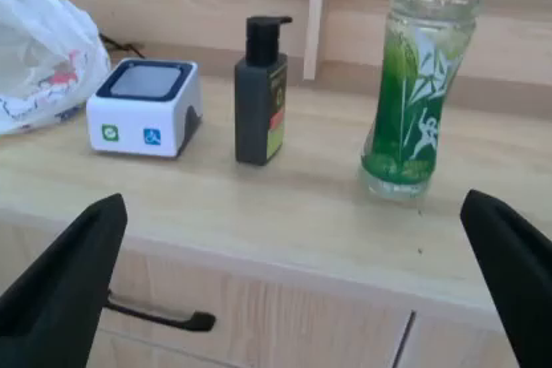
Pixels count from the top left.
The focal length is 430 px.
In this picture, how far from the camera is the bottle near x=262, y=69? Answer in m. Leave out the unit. 0.39
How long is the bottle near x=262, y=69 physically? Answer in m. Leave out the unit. 0.14
